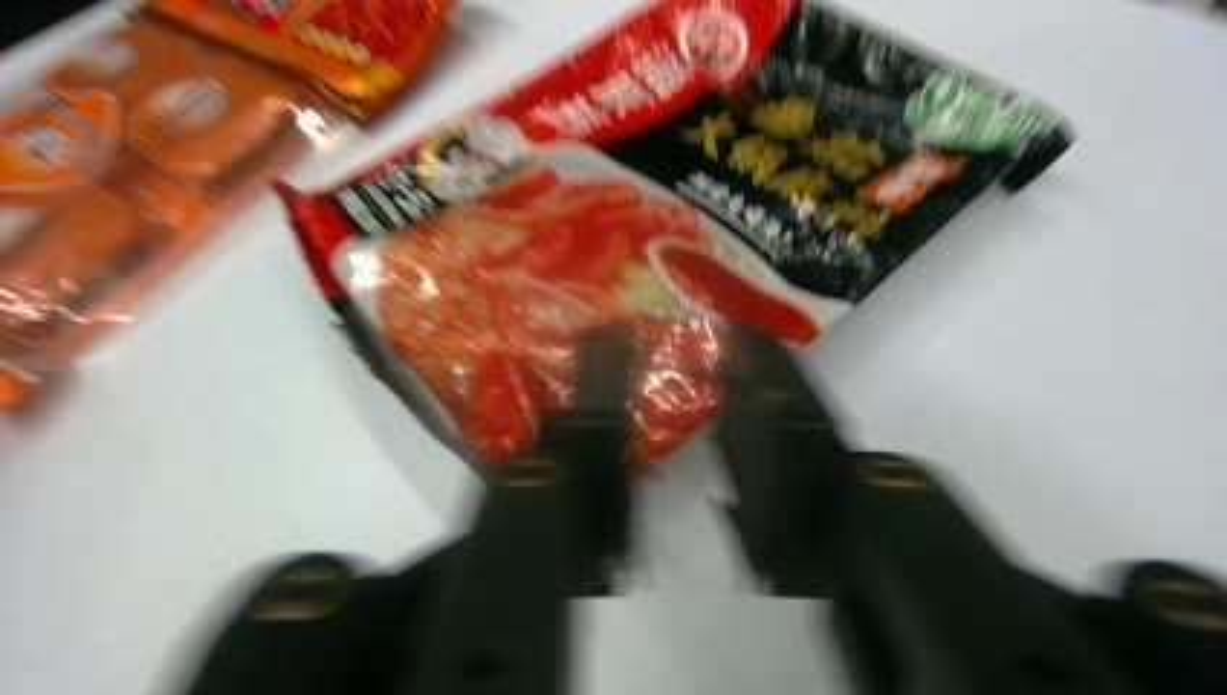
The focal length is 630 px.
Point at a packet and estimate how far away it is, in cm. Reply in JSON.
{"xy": [742, 117], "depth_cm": 21.6}
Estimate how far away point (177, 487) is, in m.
0.189
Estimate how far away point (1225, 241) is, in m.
0.190
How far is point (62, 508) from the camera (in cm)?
19.0
